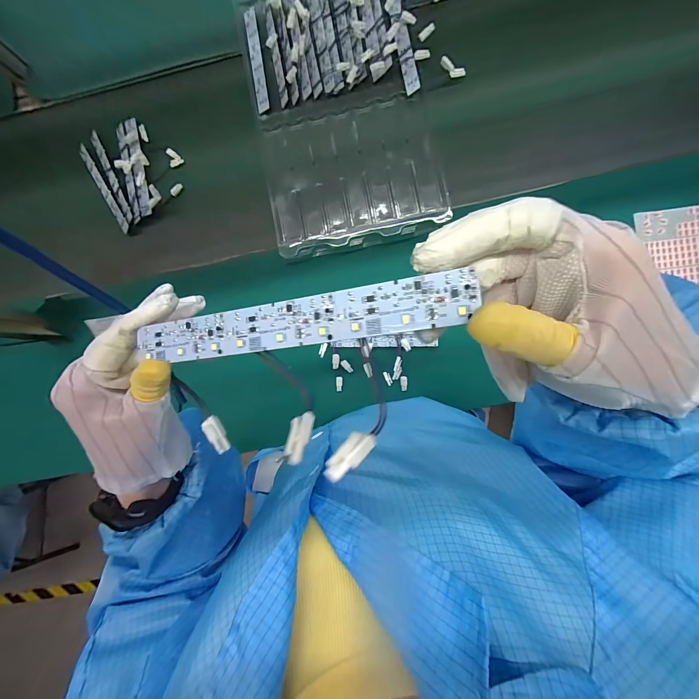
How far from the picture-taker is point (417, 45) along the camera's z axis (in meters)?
0.550

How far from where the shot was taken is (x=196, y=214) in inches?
25.80

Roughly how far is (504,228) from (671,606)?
0.220m

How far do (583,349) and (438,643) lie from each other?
0.153m

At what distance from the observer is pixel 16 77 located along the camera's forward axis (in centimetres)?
61.7

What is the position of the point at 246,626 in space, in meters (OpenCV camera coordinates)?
(-0.053, 0.143, 0.160)

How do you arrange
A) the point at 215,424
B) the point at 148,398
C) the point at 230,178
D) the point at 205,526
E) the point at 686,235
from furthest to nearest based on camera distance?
the point at 230,178 → the point at 686,235 → the point at 205,526 → the point at 215,424 → the point at 148,398

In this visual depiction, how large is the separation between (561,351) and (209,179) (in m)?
0.747

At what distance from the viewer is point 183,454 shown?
9.72 inches

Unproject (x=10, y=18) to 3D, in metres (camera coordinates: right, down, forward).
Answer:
(-0.639, -0.623, 0.588)

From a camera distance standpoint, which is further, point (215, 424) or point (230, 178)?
point (230, 178)

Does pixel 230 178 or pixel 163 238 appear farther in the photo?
pixel 230 178

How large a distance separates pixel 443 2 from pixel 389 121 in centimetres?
20.9

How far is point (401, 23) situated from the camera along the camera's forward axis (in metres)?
0.552

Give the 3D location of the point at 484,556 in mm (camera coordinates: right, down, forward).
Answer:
(79, 121, 183)

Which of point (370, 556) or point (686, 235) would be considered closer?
point (370, 556)

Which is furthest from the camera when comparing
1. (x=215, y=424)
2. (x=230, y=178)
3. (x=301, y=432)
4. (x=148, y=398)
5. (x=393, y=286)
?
(x=230, y=178)

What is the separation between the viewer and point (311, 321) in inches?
6.01

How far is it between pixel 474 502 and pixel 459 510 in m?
0.018

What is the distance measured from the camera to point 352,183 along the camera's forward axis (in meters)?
0.575

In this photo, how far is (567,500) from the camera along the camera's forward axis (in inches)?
9.12

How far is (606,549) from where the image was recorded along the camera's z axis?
7.74 inches

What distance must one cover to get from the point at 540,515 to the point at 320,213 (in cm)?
55.0
